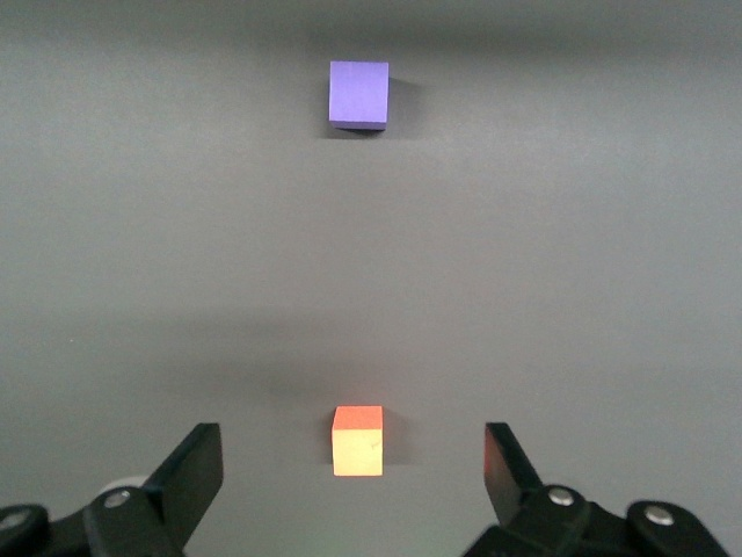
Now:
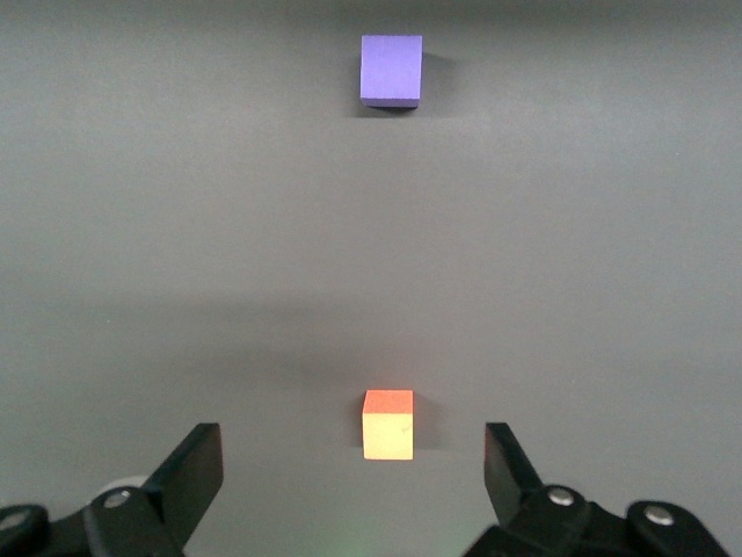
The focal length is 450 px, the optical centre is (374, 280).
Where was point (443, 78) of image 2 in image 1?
[409, 102]
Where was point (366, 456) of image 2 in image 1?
[336, 473]
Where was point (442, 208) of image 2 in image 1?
[409, 227]
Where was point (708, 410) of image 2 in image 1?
[665, 419]
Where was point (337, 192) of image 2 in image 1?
[307, 210]
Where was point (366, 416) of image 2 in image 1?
[336, 432]
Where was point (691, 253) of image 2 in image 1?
[645, 270]
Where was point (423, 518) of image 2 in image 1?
[394, 534]
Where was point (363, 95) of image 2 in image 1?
[332, 118]
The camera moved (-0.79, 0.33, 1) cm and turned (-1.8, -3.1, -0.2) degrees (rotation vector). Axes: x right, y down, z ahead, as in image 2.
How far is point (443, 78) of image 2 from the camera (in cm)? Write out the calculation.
In image 1: (409, 102)
Lens distortion: small
Corrected for the turn = (409, 102) rotated by (1.8, 3.1, 0.2) degrees = (435, 85)
Disparity in x = 435 - 443 = -8 px, too small to triangulate
Depth ≈ 50.7 cm
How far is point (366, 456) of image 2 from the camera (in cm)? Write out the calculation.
In image 1: (336, 473)
Lens distortion: small
Corrected for the turn = (336, 473) rotated by (1.8, 3.1, 0.2) degrees = (360, 456)
Disparity in x = 360 - 366 = -6 px, too small to triangulate
Depth ≈ 56.0 cm
